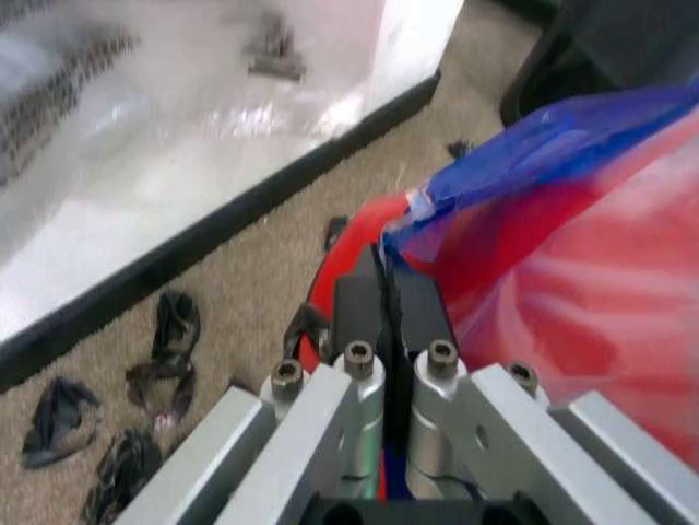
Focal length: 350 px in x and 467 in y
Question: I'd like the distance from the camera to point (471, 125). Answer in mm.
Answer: 696 millimetres.

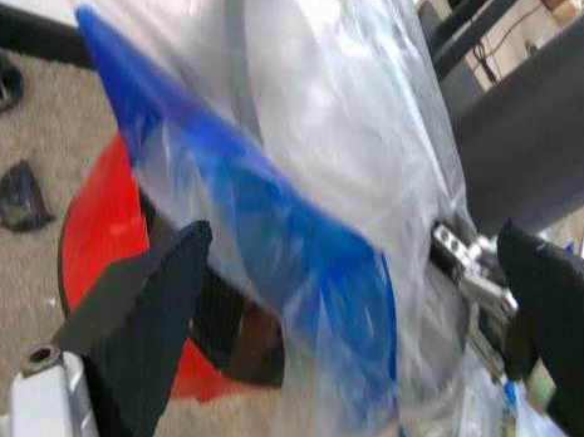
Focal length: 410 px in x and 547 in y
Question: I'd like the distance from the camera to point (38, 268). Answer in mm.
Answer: 460 millimetres.

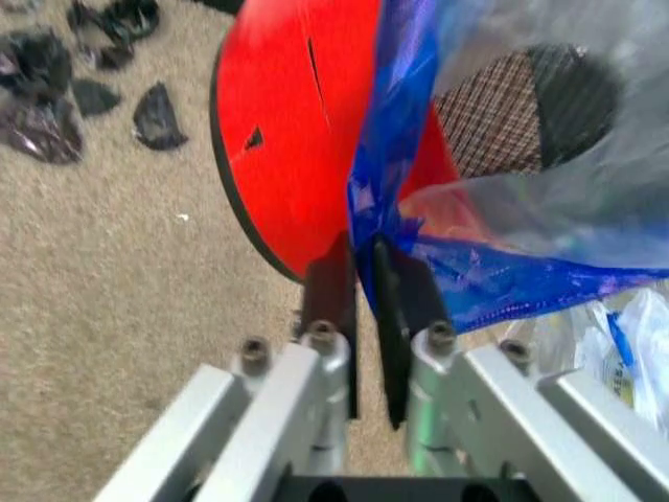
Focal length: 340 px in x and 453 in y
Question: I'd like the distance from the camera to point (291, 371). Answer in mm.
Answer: 76 millimetres.

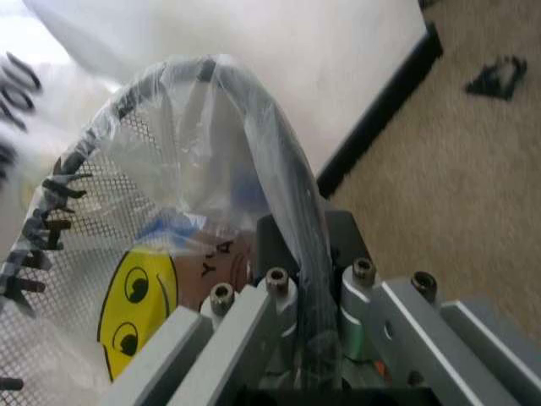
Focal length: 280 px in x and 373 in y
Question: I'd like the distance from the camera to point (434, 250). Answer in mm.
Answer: 378 millimetres.

